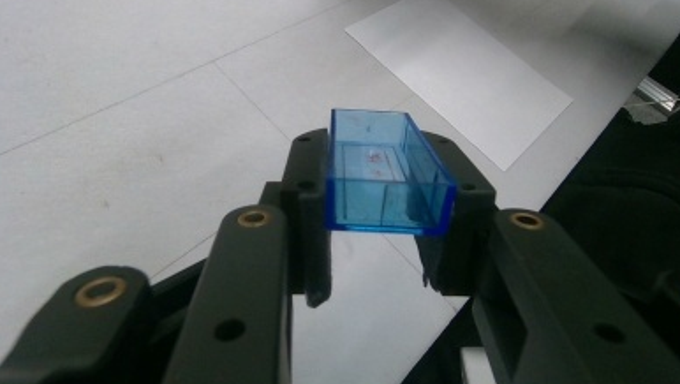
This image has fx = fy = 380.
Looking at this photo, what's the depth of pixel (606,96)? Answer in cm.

30.3 cm

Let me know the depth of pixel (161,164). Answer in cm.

19.3 cm

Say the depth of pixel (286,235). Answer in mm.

77 mm

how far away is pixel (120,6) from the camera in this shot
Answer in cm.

23.9 cm

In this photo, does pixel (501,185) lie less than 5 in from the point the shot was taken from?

no

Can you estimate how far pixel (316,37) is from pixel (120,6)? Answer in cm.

12.3 cm

